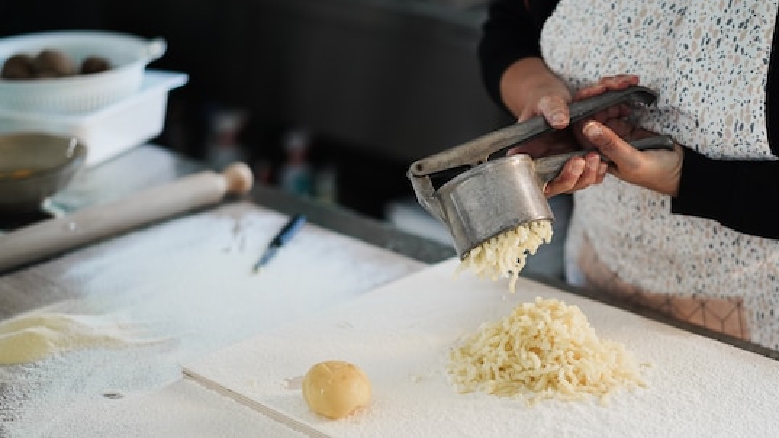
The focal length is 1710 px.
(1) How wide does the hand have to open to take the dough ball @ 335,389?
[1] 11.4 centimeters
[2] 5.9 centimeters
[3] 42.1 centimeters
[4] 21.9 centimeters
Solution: 2
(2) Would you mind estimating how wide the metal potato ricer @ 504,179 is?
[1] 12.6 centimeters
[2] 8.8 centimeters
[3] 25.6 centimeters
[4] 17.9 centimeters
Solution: 2
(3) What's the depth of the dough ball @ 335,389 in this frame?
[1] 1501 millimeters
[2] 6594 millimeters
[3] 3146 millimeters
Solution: 1
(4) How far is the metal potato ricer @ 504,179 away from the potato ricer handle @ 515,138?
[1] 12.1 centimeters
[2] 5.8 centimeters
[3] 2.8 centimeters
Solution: 1
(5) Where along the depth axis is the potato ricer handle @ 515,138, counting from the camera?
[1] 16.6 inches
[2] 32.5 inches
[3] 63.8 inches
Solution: 3
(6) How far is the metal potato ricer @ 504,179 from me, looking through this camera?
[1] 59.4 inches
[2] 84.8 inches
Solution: 1
